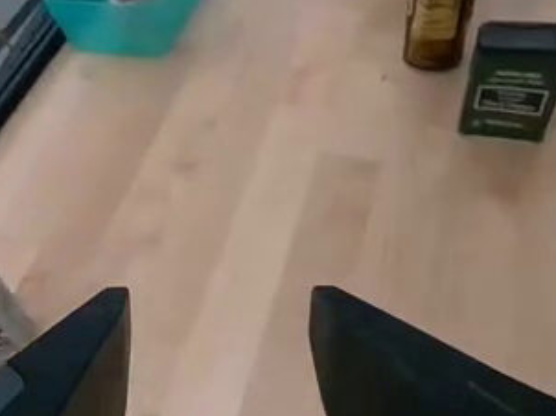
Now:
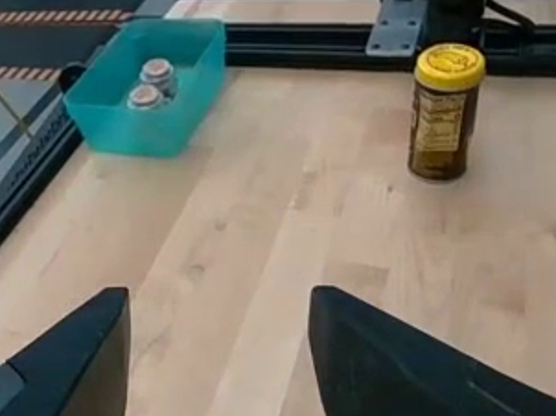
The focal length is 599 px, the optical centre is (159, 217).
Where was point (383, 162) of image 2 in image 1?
[377, 54]
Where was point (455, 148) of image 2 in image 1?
[452, 36]
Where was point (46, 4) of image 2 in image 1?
out of view
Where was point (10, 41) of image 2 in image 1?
out of view
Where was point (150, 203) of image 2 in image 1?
[137, 103]
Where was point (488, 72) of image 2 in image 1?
out of view
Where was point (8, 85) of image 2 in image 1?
out of view
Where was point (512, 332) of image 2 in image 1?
[504, 219]
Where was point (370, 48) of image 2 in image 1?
out of view
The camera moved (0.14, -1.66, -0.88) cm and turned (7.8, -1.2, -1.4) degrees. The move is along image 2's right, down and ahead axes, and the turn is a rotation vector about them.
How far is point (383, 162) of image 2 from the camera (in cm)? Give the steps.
Match in image 1: (377, 54)
Lens distortion: small
Corrected for the turn = (377, 54) rotated by (-7.8, 1.2, 1.4) degrees = (388, 143)
Shift in y = 143 - 162 = -19 px
Pixels from centre = 143 - 217 = -74 px
Depth = (focal length * move down - pixels from centre * move ahead) / shift = (599 * (-1.66) - (-74) * (-0.88)) / (-19) = (-994.34 - 65.12) / (-19) = -1059.46 / (-19) = 55.8 cm
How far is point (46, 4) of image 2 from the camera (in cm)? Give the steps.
Match in image 1: out of view, so can't triangulate
Depth ≈ 320.2 cm
